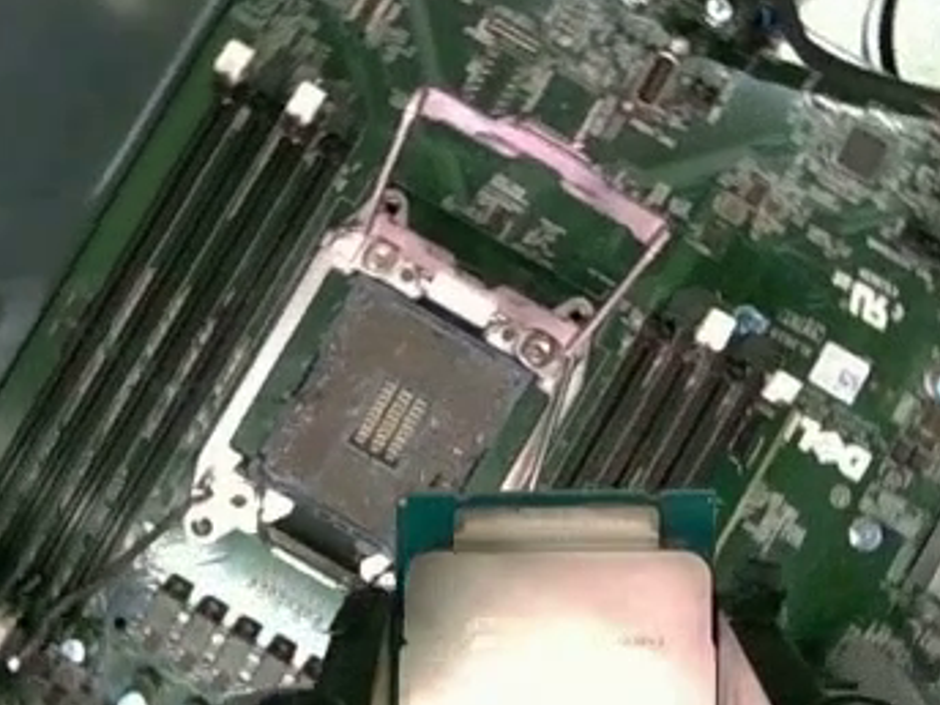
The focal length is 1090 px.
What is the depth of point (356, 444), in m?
0.276
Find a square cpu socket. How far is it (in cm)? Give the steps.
Position in the image: (403, 400)
Opposite edges: (334, 517), (447, 324)
Size in pixels = sqrt((447 - 334)**2 + (517 - 324)**2) = 224 px
True size ~ 5.7 cm
Depth = focal length * true size / size in pixels = 1090 * 5.7 / 224 = 27.7 cm
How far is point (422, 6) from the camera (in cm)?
28.5
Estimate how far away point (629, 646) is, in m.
0.147
